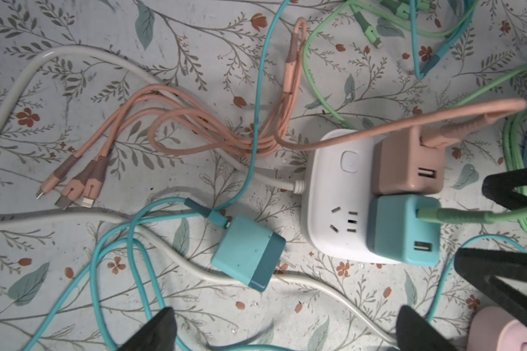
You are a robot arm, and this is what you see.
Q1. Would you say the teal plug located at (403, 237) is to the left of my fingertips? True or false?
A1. false

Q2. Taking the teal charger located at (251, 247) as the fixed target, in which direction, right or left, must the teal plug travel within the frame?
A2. left

